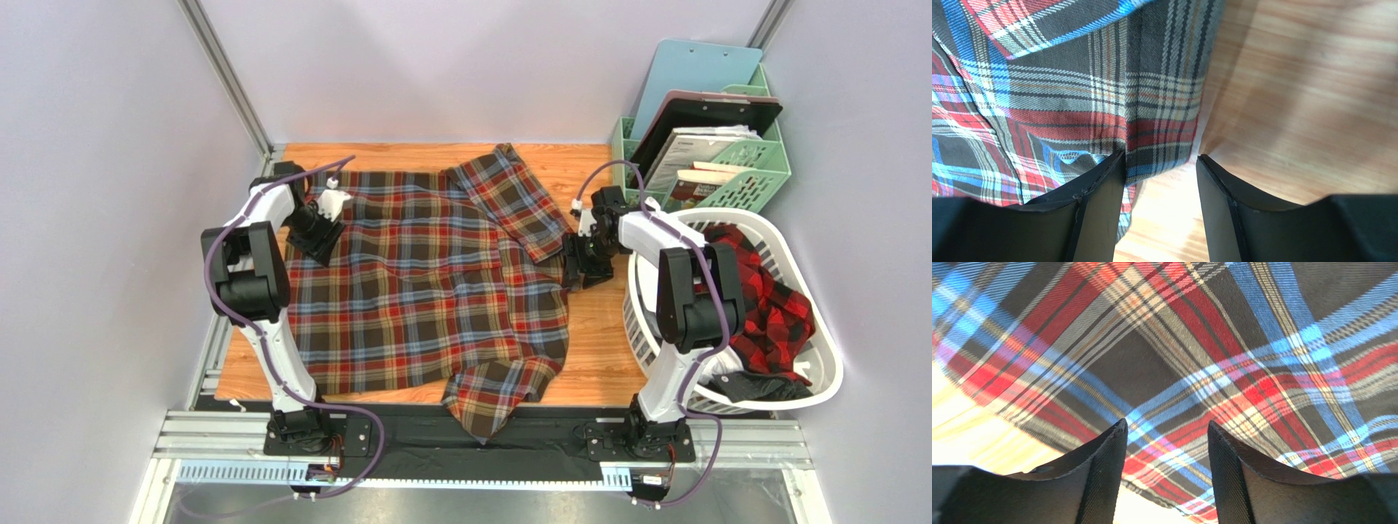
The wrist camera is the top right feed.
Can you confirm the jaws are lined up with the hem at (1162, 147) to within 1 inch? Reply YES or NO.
YES
